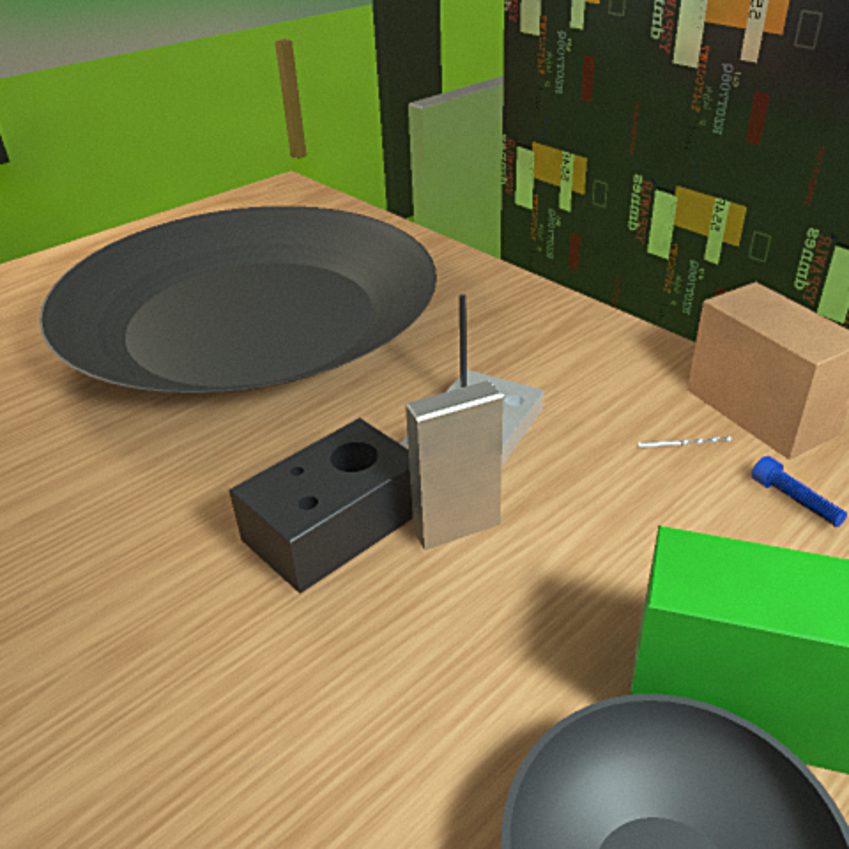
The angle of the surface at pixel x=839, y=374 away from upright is 0 deg.
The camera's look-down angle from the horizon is 37 deg.
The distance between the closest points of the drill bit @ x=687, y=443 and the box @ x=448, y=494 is 10.0 cm.
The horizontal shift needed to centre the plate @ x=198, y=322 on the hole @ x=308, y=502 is 24.5 cm.
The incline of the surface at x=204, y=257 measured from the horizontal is 30 deg.
